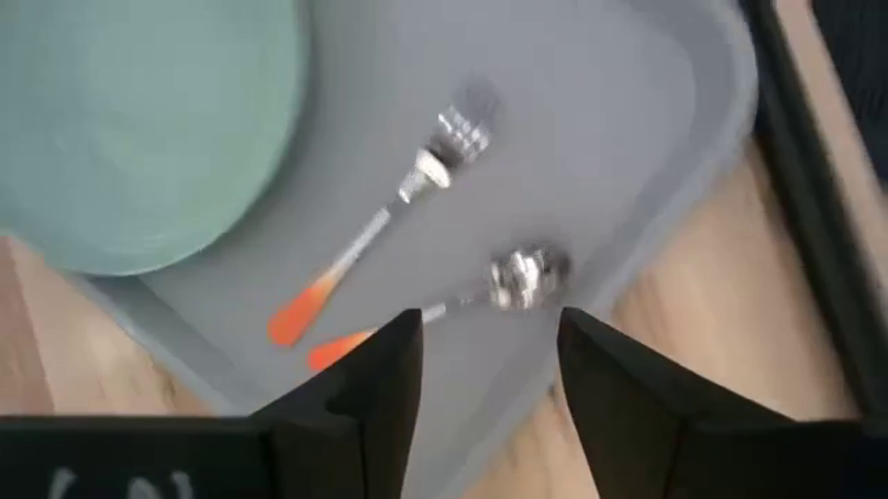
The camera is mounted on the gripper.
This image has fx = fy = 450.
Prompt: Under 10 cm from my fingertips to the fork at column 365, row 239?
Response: no

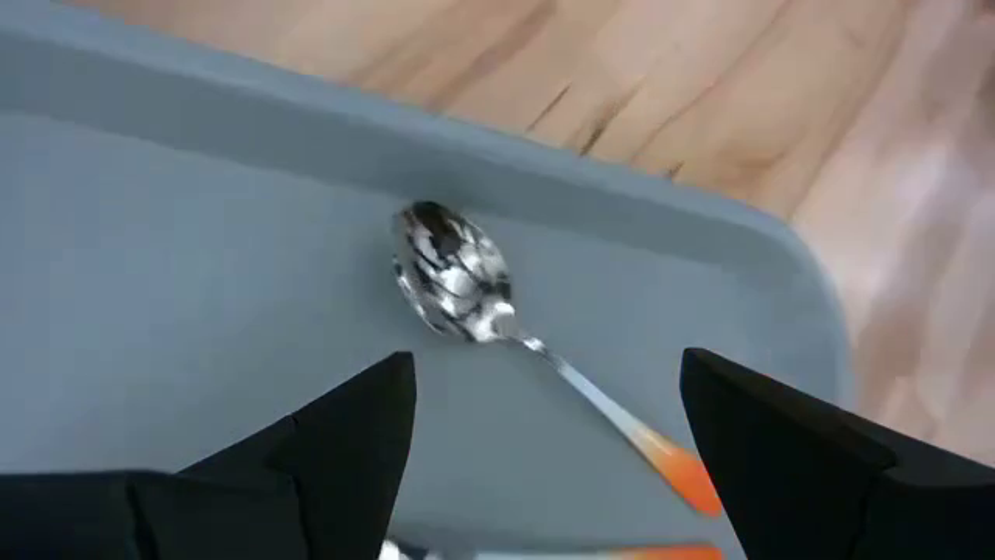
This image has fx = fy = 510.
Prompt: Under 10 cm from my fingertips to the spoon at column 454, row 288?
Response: yes

